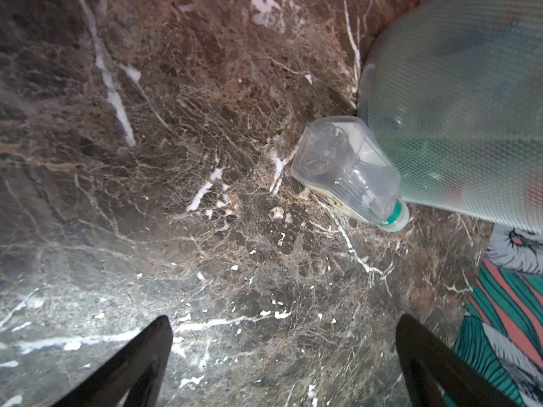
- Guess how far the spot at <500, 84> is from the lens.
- roughly 144 millimetres
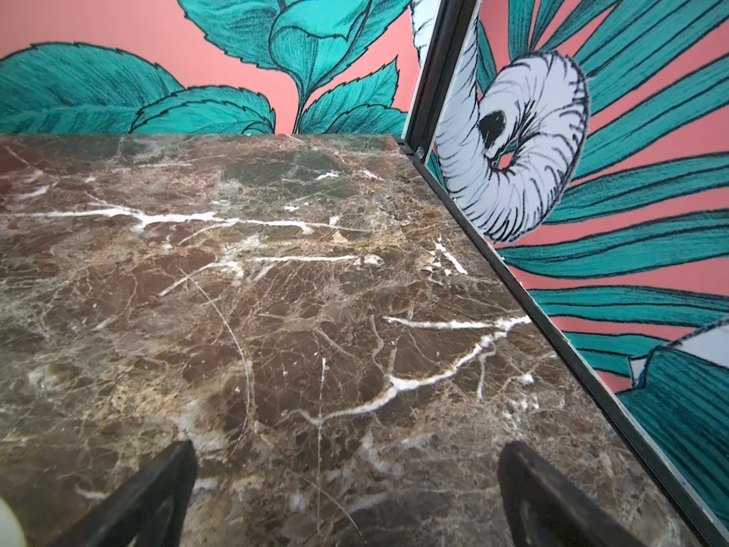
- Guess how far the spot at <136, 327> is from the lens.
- roughly 181 millimetres
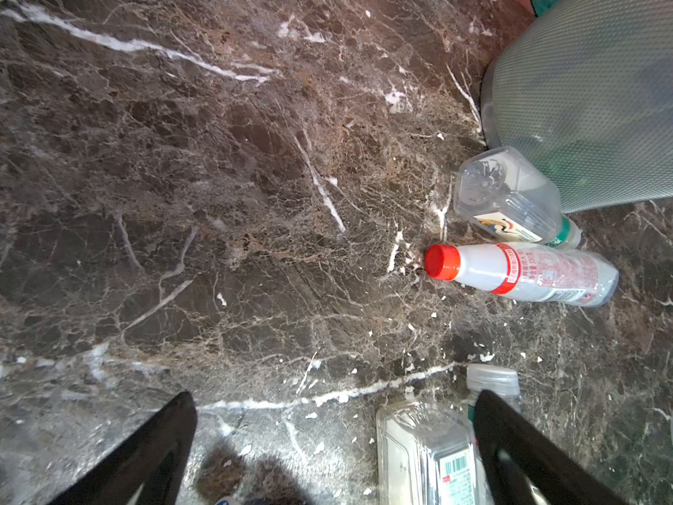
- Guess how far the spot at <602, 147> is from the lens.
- roughly 253 millimetres
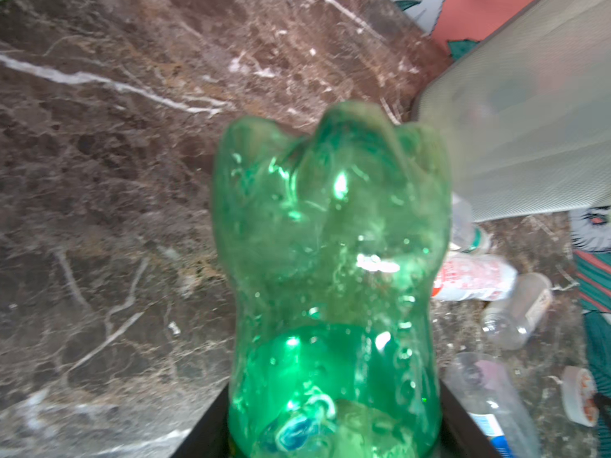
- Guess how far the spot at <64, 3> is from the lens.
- roughly 208 millimetres
